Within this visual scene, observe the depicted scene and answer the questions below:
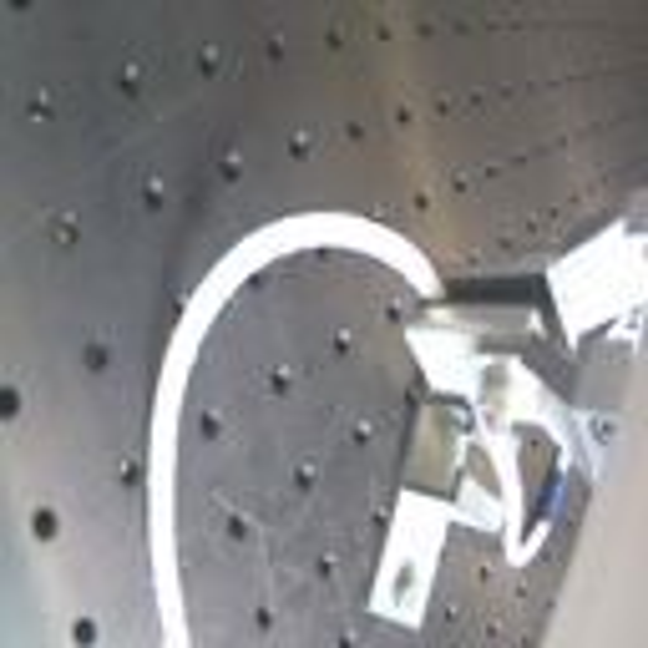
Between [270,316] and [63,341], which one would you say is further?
[270,316]

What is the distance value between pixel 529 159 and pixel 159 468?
7.99 inches

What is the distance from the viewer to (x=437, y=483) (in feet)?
0.623

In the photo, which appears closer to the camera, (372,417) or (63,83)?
(63,83)

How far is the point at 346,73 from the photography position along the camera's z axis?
0.573 feet

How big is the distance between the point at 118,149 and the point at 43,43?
0.097 feet

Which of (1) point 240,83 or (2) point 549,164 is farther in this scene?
(2) point 549,164

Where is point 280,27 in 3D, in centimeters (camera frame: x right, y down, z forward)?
(-1.2, -7.1, 16.0)

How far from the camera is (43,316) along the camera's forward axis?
0.389 ft

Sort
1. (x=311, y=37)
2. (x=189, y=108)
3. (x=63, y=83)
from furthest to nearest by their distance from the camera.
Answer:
(x=311, y=37) > (x=189, y=108) > (x=63, y=83)

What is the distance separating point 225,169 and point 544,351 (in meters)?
0.099

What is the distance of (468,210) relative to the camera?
0.210 metres

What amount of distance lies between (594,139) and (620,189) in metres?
0.040

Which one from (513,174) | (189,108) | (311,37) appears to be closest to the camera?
(189,108)

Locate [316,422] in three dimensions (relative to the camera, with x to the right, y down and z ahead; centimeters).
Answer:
(-0.1, 2.3, 16.5)

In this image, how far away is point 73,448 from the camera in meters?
0.122

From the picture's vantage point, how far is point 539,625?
0.794 ft

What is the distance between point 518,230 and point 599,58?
14.9 cm

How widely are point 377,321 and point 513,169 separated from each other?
0.335 ft

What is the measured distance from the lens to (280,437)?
0.515 feet

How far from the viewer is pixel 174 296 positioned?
0.456ft

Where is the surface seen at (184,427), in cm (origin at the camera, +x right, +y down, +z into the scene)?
(-3.6, 2.1, 14.0)

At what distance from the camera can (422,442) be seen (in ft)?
0.611
